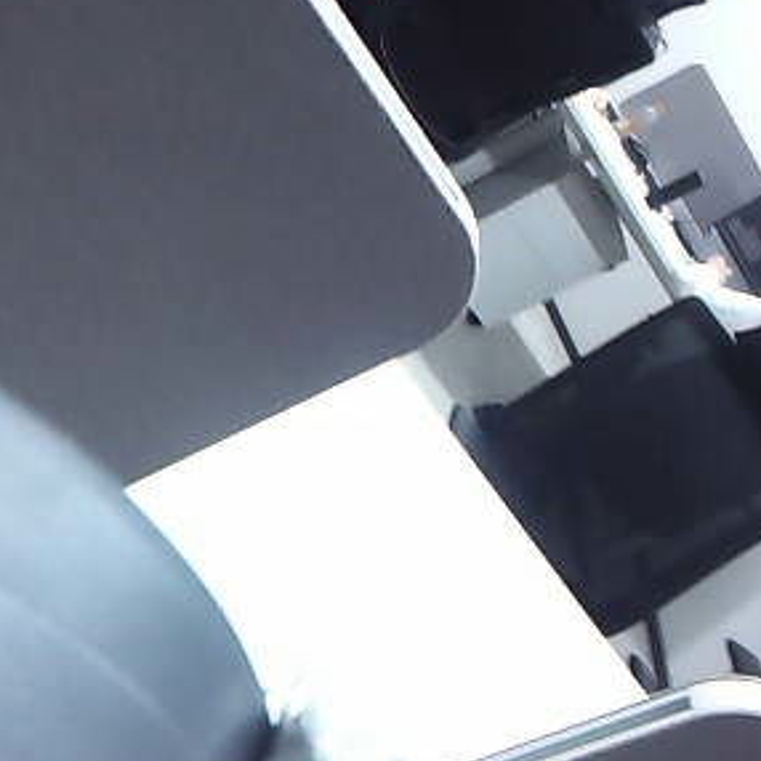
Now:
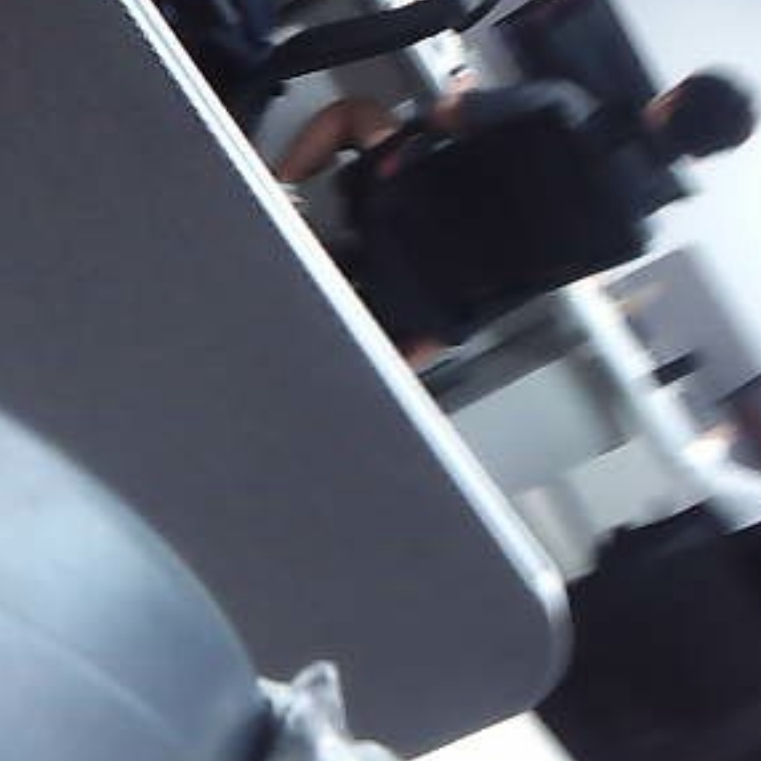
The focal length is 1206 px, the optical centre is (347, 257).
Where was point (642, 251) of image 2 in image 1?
[645, 61]
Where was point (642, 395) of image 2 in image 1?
[641, 212]
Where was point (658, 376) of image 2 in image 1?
[658, 198]
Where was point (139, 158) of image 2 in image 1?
out of view
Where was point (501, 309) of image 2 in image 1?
[504, 121]
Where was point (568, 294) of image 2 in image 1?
[571, 108]
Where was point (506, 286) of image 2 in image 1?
[509, 97]
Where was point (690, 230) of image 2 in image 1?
[692, 46]
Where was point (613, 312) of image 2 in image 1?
[615, 132]
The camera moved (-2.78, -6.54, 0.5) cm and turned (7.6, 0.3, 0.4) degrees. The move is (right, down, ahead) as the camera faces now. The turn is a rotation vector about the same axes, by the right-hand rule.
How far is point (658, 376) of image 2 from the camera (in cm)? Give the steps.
In image 1: (658, 198)
Lens distortion: small
Without the rotation = (658, 198) rotated by (-7.6, -0.3, -0.4) degrees = (652, 356)
Disparity in y = 356 − 376 = -20 px
Pixels from centre = 356 − 257 = 99 px
Depth = (focal length × move down − pixels from centre × move ahead) / disparity = (1206 × (-6.54) − 99 × 0.5) / (-20) = (-7887.24 − 49.5) / (-20) = -7936.74 / (-20) = 396.8 cm
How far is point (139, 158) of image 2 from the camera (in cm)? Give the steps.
In image 1: out of view, so can't triangulate
Depth ≈ 31.7 cm
